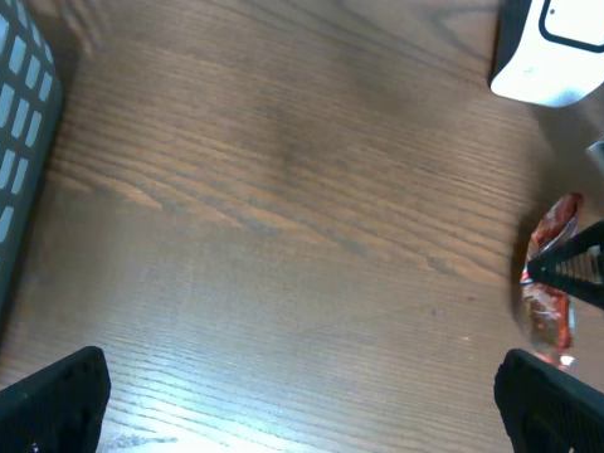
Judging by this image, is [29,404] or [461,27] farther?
[461,27]

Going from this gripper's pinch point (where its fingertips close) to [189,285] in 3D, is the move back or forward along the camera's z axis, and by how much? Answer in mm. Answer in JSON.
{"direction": "forward", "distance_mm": 254}

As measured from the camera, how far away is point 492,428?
14.31 inches

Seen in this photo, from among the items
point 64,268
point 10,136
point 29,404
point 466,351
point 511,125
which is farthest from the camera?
point 511,125

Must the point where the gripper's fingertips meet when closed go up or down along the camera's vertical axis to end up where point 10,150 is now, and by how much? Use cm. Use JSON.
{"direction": "up", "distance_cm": 8.6}

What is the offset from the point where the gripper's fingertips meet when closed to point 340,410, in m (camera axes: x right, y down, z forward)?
(0.034, 0.125, 0.256)

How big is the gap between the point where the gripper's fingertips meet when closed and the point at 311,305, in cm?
26.6

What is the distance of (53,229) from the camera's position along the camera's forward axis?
34.3 cm

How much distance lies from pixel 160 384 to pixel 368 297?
0.627 feet

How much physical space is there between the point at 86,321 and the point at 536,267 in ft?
1.239

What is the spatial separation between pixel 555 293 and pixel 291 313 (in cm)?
22.6

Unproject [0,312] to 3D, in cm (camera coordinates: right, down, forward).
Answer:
(-24.6, 7.1, 33.0)

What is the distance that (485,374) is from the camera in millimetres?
369

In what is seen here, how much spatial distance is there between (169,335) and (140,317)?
0.028 metres

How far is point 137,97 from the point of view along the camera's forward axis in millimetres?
364

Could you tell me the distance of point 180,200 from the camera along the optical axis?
14.06 inches

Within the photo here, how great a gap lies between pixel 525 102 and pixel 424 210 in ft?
0.514

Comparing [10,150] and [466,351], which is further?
[466,351]

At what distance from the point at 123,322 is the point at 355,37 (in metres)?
0.336

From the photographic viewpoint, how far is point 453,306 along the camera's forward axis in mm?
373

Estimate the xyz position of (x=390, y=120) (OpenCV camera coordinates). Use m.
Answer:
(0.084, -0.101, 0.388)

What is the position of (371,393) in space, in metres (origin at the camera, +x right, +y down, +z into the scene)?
(0.061, 0.146, 0.356)

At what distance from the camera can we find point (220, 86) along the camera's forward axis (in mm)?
374

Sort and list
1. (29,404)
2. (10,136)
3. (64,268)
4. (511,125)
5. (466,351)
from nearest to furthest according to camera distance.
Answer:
(29,404), (10,136), (64,268), (466,351), (511,125)

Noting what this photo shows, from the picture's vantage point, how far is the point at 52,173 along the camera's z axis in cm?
34.8

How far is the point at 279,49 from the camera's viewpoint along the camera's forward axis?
384mm

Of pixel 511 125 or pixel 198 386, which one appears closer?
pixel 198 386
